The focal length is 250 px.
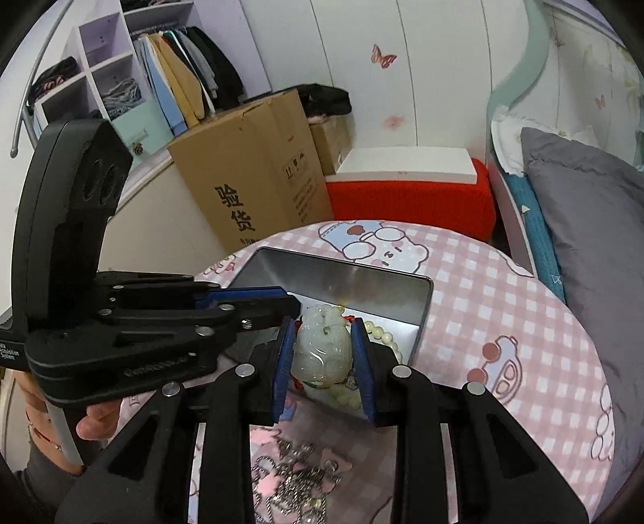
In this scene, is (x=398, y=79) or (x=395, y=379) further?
(x=398, y=79)

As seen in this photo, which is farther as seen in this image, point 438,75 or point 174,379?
point 438,75

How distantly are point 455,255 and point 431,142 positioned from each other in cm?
113.3

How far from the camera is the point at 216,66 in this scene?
2.824 feet

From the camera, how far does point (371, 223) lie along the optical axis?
11.47 inches

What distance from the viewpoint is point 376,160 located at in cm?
109.5

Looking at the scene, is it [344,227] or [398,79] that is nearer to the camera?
[344,227]

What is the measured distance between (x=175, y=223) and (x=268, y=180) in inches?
18.08

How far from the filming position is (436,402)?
0.062 m

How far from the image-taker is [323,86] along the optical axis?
0.878 m

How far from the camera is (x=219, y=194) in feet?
2.804

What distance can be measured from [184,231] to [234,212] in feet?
0.815

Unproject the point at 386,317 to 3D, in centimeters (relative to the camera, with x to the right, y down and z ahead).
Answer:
(5.5, 4.6, 20.2)

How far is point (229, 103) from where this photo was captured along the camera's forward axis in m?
1.017

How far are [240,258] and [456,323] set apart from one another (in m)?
0.260

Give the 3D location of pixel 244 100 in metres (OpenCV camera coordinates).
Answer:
(-0.417, -0.878, 1.100)

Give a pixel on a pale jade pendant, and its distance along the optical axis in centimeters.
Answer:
[322,343], 11.6 centimeters

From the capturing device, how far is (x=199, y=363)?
0.238 feet
